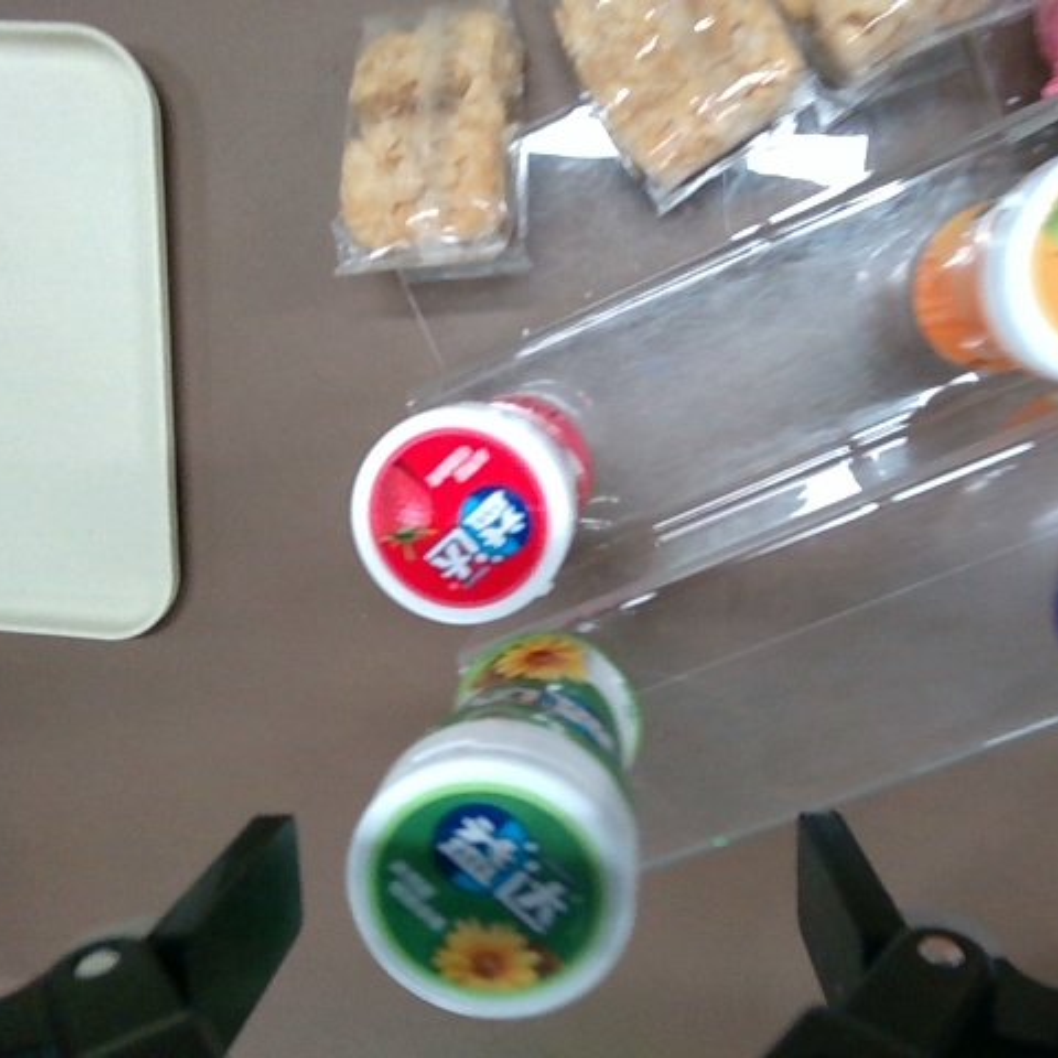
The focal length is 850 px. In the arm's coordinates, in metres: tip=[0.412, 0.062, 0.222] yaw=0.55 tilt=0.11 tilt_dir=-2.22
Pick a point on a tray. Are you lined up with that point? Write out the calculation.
Tray: pixel (34, 430)
Spot straight below the gripper: (555, 821)
Error right in the picture ≈ -0.279 m
Error up in the picture ≈ 0.065 m
Picture right, in the arm's axes = (cos(yaw), sin(yaw)) = (cos(0.55), sin(0.55)) = (0.853, 0.523)
Picture up, in the arm's axes = (-sin(yaw), cos(yaw)) = (-0.523, 0.853)
Move = error right × picture right + error up × picture up = -0.279 × (0.853, 0.523) + 0.065 × (-0.523, 0.853) = (-0.272, -0.090) m
New position = tip + move = (0.412, 0.062) + (-0.272, -0.090) = (0.140, -0.028) m
Length of the move = √((-0.272)² + (-0.090)²) = 0.287 m
Lined up (within 0.02 m)? 0.287 ≥ 0.02, so no
